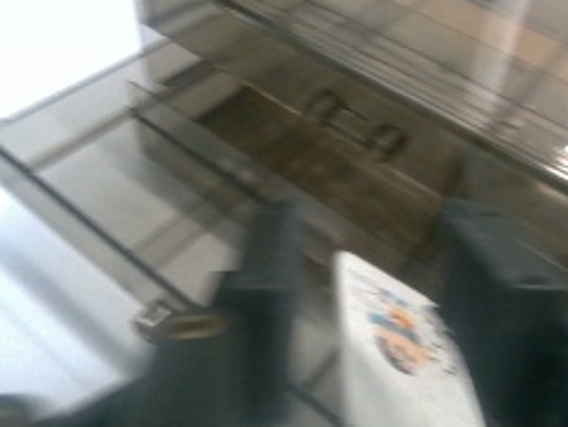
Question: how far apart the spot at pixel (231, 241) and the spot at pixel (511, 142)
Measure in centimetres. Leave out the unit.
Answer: 13.5

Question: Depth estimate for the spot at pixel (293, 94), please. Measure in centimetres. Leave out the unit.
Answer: 18.7

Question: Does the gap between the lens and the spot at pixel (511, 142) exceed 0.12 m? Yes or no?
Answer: Yes.

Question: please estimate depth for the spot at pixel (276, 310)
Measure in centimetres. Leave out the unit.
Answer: 7.5

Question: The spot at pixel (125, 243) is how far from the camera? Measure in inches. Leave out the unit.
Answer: 9.5

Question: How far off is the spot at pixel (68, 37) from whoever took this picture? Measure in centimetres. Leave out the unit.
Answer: 34.1

